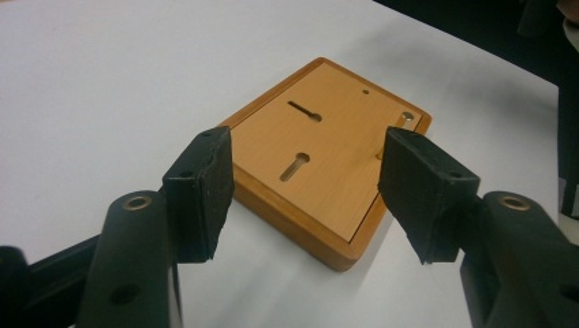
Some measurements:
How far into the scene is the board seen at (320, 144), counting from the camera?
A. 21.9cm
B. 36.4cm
A. 21.9cm
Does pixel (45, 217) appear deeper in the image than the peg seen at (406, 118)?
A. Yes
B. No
B. No
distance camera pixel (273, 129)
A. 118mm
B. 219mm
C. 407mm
B. 219mm
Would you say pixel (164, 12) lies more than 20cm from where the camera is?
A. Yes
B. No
A. Yes
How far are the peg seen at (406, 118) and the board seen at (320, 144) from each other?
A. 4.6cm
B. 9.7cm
B. 9.7cm
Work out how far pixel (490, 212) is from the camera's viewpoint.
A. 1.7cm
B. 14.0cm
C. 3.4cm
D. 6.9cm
D. 6.9cm
